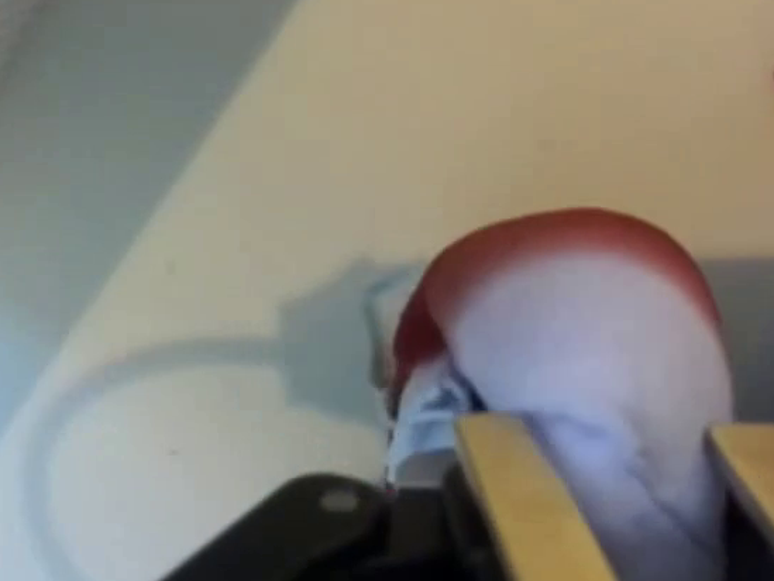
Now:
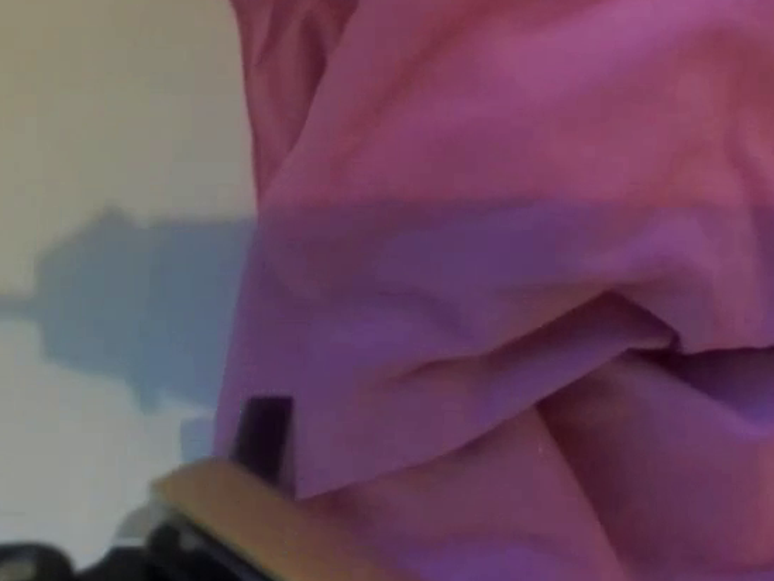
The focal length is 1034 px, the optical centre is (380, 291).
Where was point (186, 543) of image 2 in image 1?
on the gripper
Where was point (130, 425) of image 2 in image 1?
out of view
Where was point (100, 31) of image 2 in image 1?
[708, 232]
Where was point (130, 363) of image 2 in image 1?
hidden
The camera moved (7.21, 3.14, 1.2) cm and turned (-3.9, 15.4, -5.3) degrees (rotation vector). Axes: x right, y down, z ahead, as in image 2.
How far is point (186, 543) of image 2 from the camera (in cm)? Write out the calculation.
In image 1: it moves with the camera, so can't triangulate
Depth by eye ≈ 10.8 cm
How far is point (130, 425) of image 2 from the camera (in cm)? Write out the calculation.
In image 1: out of view, so can't triangulate
Depth by eye ≈ 27.4 cm
